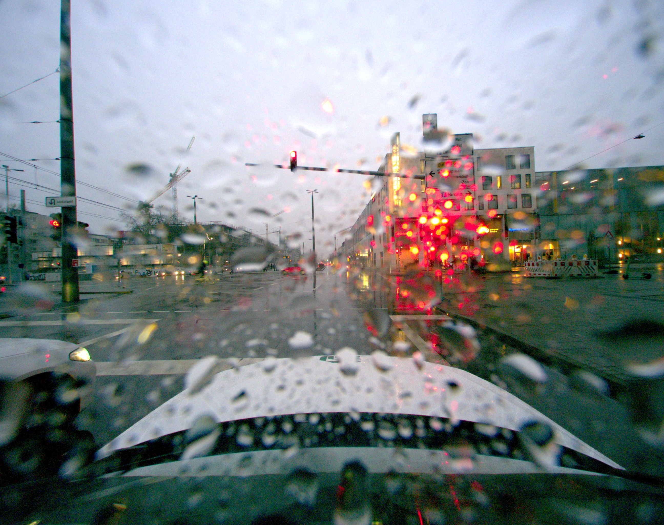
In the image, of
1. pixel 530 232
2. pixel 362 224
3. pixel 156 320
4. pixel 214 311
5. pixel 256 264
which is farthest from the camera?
pixel 256 264

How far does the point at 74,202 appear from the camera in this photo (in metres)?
10.1

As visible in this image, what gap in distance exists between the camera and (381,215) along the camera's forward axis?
2056 inches

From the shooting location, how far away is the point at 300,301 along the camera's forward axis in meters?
9.53

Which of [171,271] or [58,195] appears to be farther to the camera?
[171,271]

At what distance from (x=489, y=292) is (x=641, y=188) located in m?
64.4

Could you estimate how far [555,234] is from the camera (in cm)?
1518

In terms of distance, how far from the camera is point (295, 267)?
33.2 meters

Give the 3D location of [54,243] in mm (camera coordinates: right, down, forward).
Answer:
(-11385, -714, 10034)

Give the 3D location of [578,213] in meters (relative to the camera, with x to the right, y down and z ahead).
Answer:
(45.88, -8.91, 47.09)

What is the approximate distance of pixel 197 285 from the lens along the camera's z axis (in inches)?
699

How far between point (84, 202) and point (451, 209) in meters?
47.0

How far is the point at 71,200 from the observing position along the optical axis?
1003 centimetres

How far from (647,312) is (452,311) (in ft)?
13.5

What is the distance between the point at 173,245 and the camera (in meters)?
71.3

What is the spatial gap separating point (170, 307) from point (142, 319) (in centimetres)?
177

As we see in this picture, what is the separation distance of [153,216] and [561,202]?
100940 mm

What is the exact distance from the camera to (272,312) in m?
7.42

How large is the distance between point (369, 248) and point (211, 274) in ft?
139

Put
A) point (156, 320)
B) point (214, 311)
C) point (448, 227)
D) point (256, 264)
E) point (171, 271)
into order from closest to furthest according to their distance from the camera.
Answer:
point (156, 320)
point (214, 311)
point (448, 227)
point (171, 271)
point (256, 264)

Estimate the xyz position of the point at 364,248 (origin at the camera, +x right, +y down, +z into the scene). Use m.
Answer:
(6.34, -2.82, 56.76)

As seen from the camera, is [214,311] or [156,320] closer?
[156,320]

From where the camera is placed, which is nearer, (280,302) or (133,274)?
(280,302)
